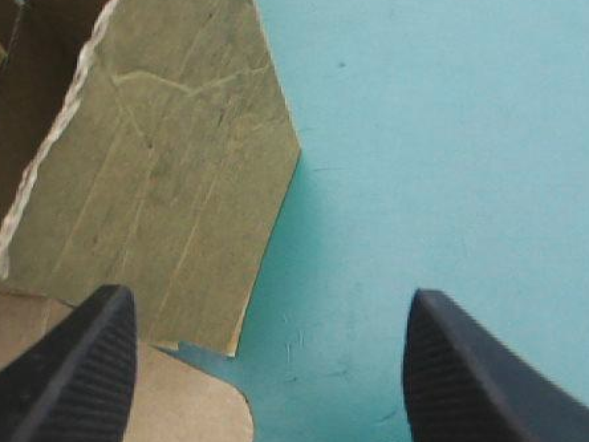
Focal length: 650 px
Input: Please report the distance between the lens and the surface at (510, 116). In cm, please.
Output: 29.7 centimeters
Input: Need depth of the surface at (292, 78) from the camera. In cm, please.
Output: 31.5 centimeters
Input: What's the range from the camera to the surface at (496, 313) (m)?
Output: 0.273 meters
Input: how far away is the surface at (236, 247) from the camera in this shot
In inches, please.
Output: 9.5 inches
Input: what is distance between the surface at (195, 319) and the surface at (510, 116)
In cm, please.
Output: 16.9 centimeters
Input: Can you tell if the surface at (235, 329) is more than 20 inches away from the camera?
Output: no
